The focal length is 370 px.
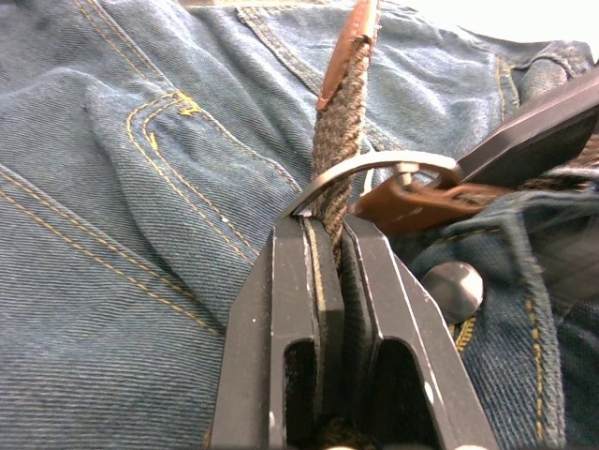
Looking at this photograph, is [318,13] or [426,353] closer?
[426,353]

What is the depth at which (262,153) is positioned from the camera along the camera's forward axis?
16.1cm

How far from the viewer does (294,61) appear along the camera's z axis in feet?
0.730

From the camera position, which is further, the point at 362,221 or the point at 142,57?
the point at 142,57

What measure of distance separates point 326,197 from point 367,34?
0.037 meters

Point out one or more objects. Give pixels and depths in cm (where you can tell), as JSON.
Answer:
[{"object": "braided belt", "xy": [332, 149], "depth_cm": 8.3}, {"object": "metal buckle", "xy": [372, 163]}, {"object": "metal button", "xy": [451, 290], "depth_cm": 9.1}]

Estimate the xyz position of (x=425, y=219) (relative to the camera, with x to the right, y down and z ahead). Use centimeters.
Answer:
(3.6, 0.0, 10.2)

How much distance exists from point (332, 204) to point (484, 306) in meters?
0.046

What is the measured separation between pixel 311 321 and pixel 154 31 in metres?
0.198

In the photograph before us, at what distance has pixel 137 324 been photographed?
11.1cm

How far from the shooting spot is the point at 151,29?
0.197 metres

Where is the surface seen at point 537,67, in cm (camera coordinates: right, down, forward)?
(14.5, -9.2, 21.6)

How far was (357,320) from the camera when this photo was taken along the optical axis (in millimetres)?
61

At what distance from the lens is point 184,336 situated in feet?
0.349

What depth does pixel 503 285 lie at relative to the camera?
0.283 feet

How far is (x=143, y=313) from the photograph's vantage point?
0.371 ft

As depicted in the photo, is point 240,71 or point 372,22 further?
point 240,71

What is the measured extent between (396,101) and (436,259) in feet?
0.456
